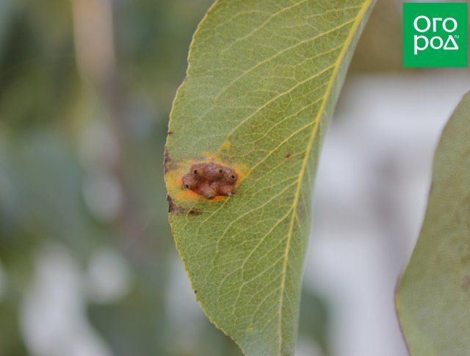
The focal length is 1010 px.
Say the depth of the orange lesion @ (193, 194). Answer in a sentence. The picture puts the orange lesion @ (193, 194) at a depth of 16.2 centimeters.
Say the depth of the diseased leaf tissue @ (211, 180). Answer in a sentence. The picture puts the diseased leaf tissue @ (211, 180) at a depth of 15.5 centimeters.
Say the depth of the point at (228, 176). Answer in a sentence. The picture puts the point at (228, 176) at a depth of 15.8 centimeters.
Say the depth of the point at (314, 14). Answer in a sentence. The picture puts the point at (314, 14) at a depth of 15.7 centimeters.
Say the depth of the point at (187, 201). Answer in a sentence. The picture puts the point at (187, 201) at a depth of 16.2 centimeters.
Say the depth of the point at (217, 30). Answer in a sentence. The picture puts the point at (217, 30) at a depth of 15.5 centimeters.
